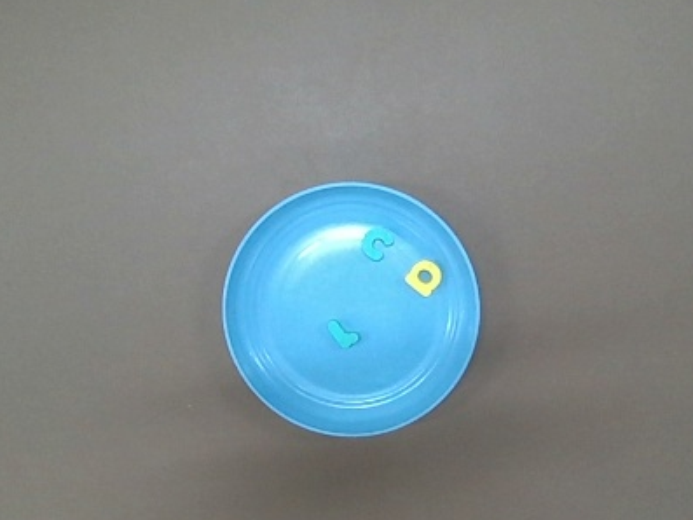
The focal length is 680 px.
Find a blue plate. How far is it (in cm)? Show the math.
Location: (349, 287)
Endpoints: (224, 309), (479, 309)
Apparent span = 479 - 224 = 255 px
Real span ≈ 19.6 cm
Distance from the camera = focal length * real span / apparent span = 680 * 19.6 / 255 = 52.3 cm
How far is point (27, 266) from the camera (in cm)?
54.1
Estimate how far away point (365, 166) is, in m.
0.527
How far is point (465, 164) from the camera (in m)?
0.527
